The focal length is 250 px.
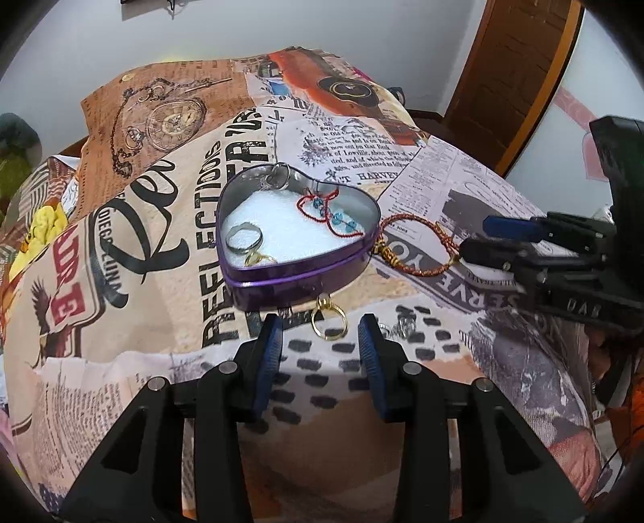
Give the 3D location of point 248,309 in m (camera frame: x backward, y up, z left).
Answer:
(-0.126, -0.027, 0.040)

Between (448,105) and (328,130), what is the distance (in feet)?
6.969

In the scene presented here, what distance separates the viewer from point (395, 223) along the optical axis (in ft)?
0.618

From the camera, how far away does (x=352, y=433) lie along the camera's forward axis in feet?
0.280

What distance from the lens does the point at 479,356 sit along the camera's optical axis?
0.364 ft

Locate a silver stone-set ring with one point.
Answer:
(280, 177)

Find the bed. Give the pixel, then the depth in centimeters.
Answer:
(153, 282), 14.4 centimeters

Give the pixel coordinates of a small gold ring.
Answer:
[329,321]

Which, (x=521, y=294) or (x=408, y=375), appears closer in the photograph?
(x=408, y=375)

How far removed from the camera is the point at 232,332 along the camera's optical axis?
118 mm

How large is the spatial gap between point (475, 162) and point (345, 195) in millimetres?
245

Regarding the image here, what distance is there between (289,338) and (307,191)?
100mm

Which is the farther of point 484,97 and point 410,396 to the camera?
point 484,97

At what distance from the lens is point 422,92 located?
157.6 centimetres

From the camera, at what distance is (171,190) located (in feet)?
0.677

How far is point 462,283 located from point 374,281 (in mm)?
67

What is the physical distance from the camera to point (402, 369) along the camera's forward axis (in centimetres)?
7.6

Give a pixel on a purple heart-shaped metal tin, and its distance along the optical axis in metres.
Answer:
[296, 241], 0.138 metres

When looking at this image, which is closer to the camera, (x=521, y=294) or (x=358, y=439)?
(x=358, y=439)

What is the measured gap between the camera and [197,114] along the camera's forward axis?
1.210ft

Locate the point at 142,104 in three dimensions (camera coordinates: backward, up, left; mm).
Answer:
(-319, 309, 360)

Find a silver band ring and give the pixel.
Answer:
(244, 238)
